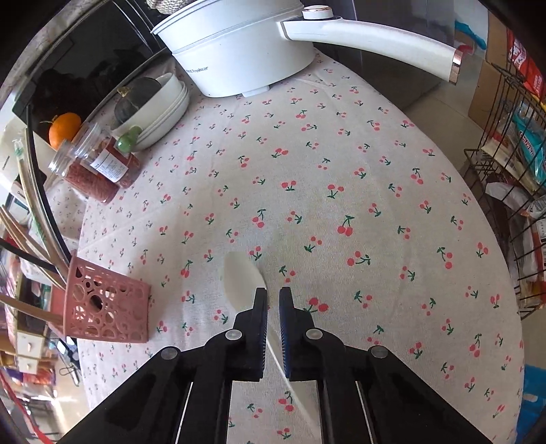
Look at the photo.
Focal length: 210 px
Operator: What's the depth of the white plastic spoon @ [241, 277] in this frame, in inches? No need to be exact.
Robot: Approx. 7 in
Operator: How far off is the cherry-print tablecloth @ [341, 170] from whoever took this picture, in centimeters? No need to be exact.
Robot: Approx. 18 cm
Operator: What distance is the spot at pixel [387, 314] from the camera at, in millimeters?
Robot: Approx. 126 mm
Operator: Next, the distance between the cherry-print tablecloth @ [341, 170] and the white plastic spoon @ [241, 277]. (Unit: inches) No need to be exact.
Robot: Approx. 5 in
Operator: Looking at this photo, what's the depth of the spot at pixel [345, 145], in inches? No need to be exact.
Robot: Approx. 7 in
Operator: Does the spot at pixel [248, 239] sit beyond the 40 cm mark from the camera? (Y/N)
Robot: N
